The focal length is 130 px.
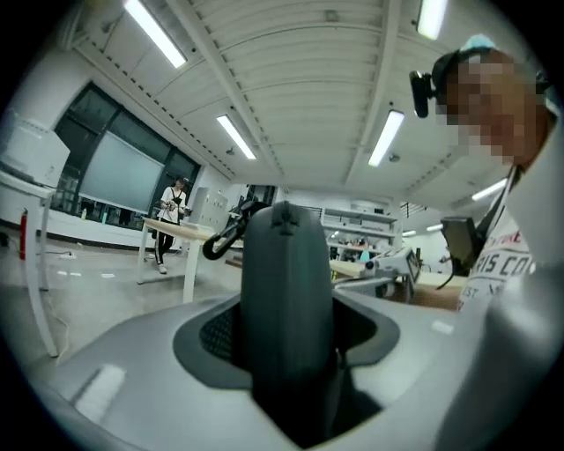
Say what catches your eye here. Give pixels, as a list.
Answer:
- black clip [223, 240]
- case [287, 291]

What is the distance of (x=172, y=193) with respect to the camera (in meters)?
1.82
